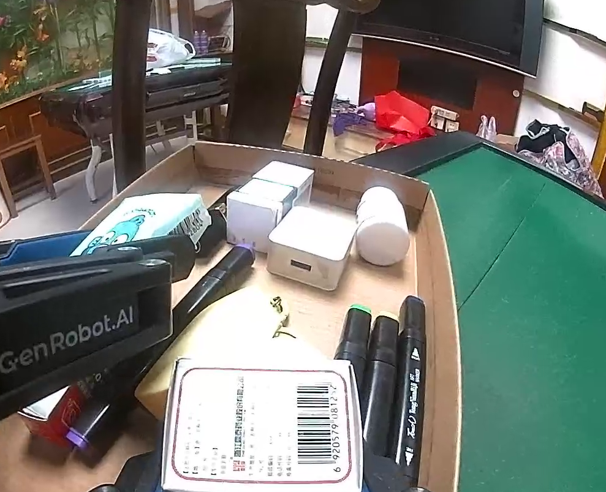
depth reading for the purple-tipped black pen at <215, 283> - 19.4 centimetres
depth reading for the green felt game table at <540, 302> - 24.9 centimetres
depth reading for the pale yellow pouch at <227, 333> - 14.8 centimetres
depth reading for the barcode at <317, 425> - 8.3 centimetres
